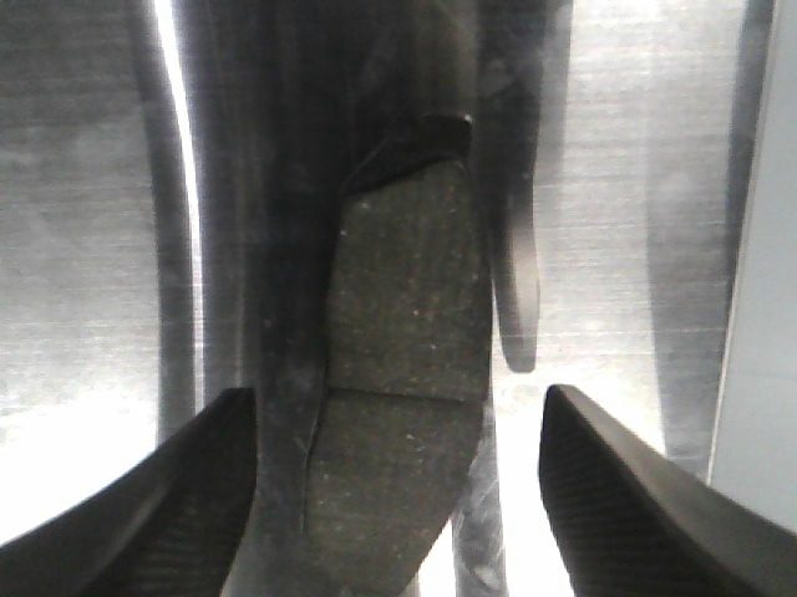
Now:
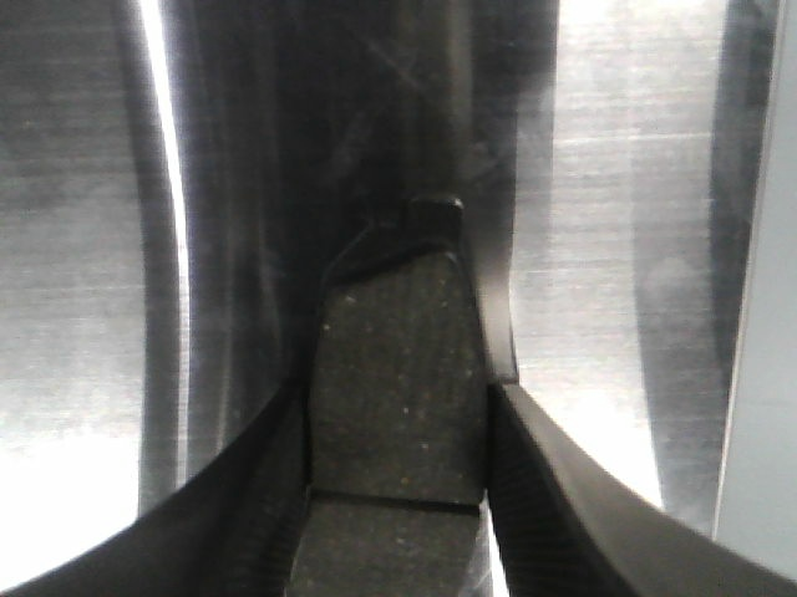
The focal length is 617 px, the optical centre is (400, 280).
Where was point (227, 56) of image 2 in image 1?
out of view
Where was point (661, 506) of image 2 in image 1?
[664, 415]
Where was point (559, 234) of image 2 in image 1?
[571, 150]
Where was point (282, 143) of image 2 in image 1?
[310, 60]
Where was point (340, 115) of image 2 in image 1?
[365, 32]
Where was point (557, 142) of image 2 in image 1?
[572, 59]
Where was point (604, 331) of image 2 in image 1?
[613, 244]
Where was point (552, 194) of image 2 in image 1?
[565, 111]
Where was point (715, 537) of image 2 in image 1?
[714, 446]
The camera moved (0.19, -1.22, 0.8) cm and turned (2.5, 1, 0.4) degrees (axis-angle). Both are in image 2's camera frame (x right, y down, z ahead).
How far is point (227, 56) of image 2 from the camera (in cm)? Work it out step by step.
In image 1: out of view, so can't triangulate
Estimated depth ≈ 10.9 cm
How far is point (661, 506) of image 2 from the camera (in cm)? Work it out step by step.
In image 1: (664, 415)
Lens distortion: small
With the camera's turn undone = (664, 415) rotated by (-2.5, -1, -0.4) degrees = (655, 441)
Disparity in y = 441 − 506 = -65 px
Pixels from centre = 441 − 280 = 161 px
Depth = (focal length × move down − pixels from centre × move ahead) ÷ disparity = (617 × (-1.22) − 161 × 0.8) ÷ (-65) = (-752.74 − 128.8) ÷ (-65) = -881.54 ÷ (-65) = 13.6 cm
